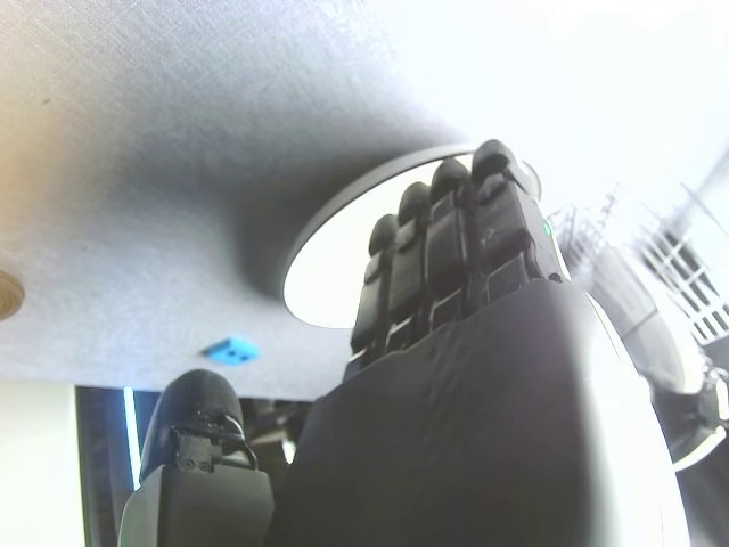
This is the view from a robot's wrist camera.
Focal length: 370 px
How far away from the viewer does the spot at (13, 499) sit? 15.1 inches.
How far away from the viewer does the spot at (123, 288) sit? 8.3 inches.
How far away from the viewer does the spot at (88, 121) sit? 5.1 inches.
How far away from the viewer does the spot at (699, 97) sit? 11.3 inches.
